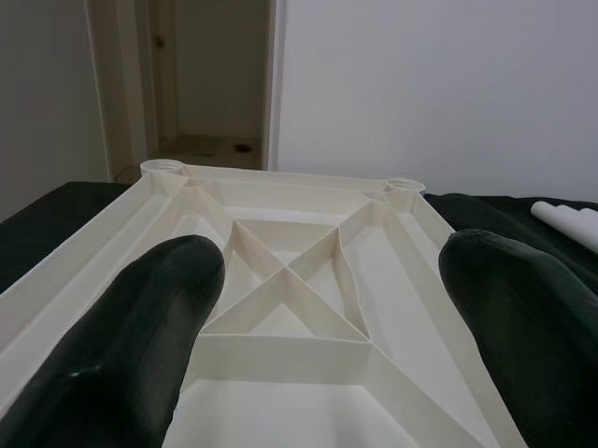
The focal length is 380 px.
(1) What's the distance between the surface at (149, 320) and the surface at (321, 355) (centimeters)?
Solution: Best guess: 17.4cm.
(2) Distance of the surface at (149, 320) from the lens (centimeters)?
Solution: I'd say 6.4cm.
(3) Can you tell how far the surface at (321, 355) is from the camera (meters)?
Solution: It's 0.223m away.
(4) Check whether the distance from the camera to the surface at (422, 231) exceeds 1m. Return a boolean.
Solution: False
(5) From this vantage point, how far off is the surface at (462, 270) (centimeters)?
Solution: About 9.1cm.
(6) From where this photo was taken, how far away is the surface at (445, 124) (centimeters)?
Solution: Estimated at 54.9cm.
